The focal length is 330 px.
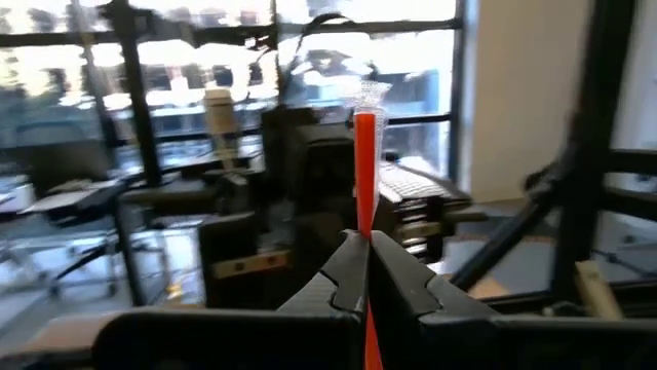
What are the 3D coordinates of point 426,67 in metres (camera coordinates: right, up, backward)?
(0.838, 1.069, -2.920)

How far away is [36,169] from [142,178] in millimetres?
1323

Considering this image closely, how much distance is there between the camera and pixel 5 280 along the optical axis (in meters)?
2.320

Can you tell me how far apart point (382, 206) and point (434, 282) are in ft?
2.172

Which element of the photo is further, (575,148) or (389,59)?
(389,59)

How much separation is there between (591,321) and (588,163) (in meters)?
0.429

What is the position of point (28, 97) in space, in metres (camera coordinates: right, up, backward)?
(-2.302, 0.694, -2.497)

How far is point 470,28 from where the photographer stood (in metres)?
2.652

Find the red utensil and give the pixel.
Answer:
[363, 176]

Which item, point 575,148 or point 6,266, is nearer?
point 575,148

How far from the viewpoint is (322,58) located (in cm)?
288.3

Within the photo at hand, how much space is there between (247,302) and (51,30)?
3.229m

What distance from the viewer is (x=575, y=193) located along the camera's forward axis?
1.258 ft

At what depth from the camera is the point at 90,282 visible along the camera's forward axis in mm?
2233

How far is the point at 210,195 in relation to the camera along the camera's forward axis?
69.2 cm

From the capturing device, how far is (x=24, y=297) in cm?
211.9

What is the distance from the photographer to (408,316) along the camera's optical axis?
0.196ft

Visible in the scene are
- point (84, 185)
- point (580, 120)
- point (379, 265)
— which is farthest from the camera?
point (84, 185)
